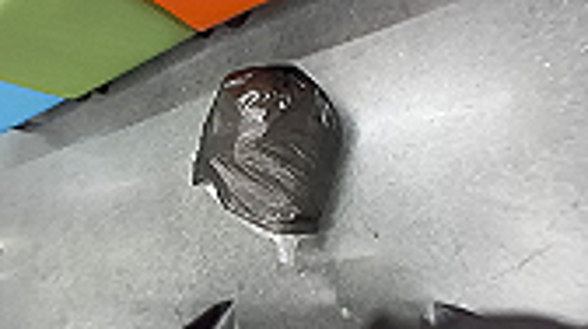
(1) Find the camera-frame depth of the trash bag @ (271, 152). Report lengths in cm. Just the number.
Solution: 58.4
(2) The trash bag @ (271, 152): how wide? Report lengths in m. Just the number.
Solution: 0.272
